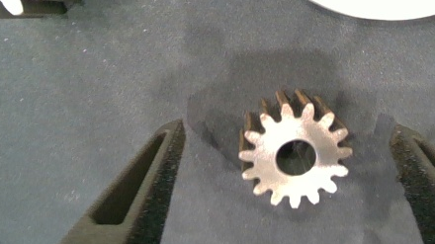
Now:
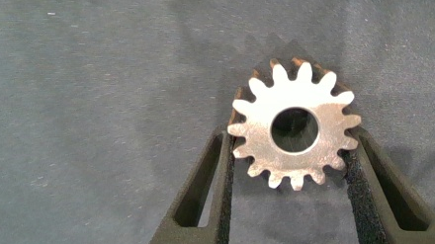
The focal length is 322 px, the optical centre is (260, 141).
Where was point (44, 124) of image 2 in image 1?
[77, 145]
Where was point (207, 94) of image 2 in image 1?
[221, 117]
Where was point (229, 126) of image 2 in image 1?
[240, 153]
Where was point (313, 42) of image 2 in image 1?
[316, 71]
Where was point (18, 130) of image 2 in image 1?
[54, 151]
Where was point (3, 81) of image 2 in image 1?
[42, 109]
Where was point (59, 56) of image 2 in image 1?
[91, 87]
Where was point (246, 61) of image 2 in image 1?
[257, 89]
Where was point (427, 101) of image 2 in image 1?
[419, 120]
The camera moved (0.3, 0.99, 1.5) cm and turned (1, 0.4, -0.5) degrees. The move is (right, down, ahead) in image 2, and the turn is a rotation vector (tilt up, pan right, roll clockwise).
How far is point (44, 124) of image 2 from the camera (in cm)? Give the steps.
In image 1: (77, 145)
Lens distortion: small
Without the rotation = (77, 145) rotated by (-1, -0.4, 0.5) degrees = (74, 149)
Disparity in x = 74 − 44 = 30 px
Pixels from centre = 74 − 260 = -186 px
Depth = (focal length × move right − pixels from centre × move ahead) ÷ disparity = (322 × 0.3 − (-186) × 1.5) ÷ 30 = (96.6 − (-279)) ÷ 30 = 375.6 ÷ 30 = 12.5 cm
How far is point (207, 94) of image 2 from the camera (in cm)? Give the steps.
In image 1: (221, 117)
Lens distortion: small
Without the rotation = (221, 117) rotated by (-1, -0.4, 0.5) degrees = (219, 122)
Disparity in y = 122 − 94 = 28 px
Pixels from centre = 122 − 141 = -19 px
Depth = (focal length × move down − pixels from centre × move ahead) ÷ disparity = (322 × 0.99 − (-19) × 1.5) ÷ 28 = (318.78 − (-28.5)) ÷ 28 = 347.28 ÷ 28 = 12.4 cm
